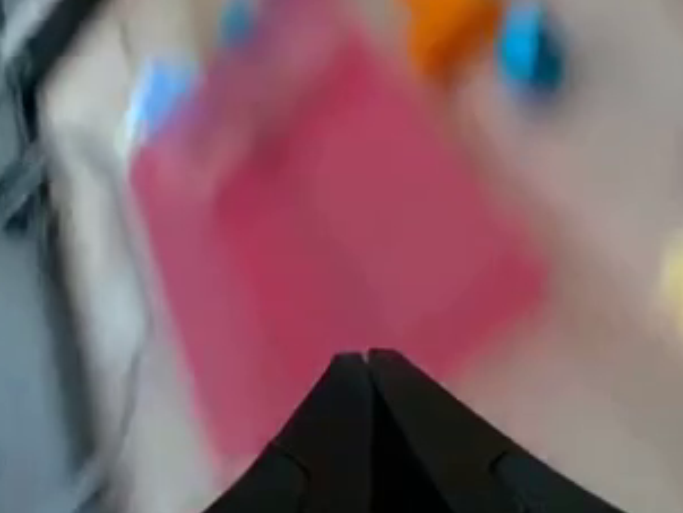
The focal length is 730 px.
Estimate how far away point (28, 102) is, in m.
0.804
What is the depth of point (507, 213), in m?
0.372
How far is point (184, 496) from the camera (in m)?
0.464
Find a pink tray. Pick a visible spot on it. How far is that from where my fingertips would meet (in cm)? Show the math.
Where the fingertips would meet: at (368, 381), depth ≈ 11.0 cm
Pink tray: at (335, 247), depth ≈ 44.3 cm
Forward = object depth - fingertip depth = 44.3 - 11.0 = 33.3 cm
Right of the fingertips ≈ 1.1 cm
Down from the fingertips ≈ -2.3 cm
Total distance = sqrt(forward^2 + right^2 + down^2) = sqrt(33.3^2 + 1.1^2 + (-2.3)^2) = 33.4 cm
